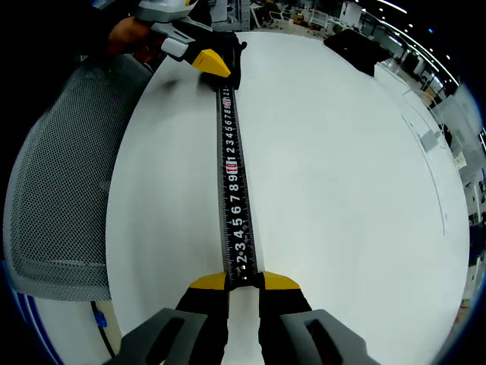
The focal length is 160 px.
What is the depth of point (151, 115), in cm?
18.8
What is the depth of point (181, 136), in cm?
17.0
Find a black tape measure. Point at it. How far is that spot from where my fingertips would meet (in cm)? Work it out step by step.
Where the fingertips would meet: at (248, 266), depth ≈ 12.5 cm
Black tape measure: at (237, 228), depth ≈ 11.9 cm
Forward = object depth - fingertip depth = 11.9 - 12.5 = -0.6 cm
Right of the fingertips ≈ -0.9 cm
Down from the fingertips ≈ -3.5 cm
Distance = sqrt(forward^2 + right^2 + down^2) = sqrt((-0.6)^2 + (-0.9)^2 + (-3.5)^2) = 3.7 cm
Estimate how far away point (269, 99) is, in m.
0.189
